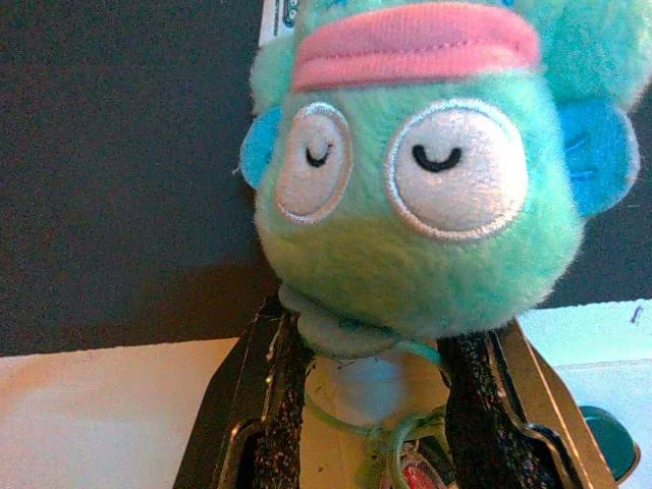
[request] Next: point (111, 178) or point (622, 140), which is closer to the camera?
[reply] Point (622, 140).
[request] Please tell me the depth of point (368, 172) as seen from the camera. (Unit: cm)
[reply] About 6.8 cm.
[request] Is a turquoise plush in the frame? (yes/no)
[reply] Yes.
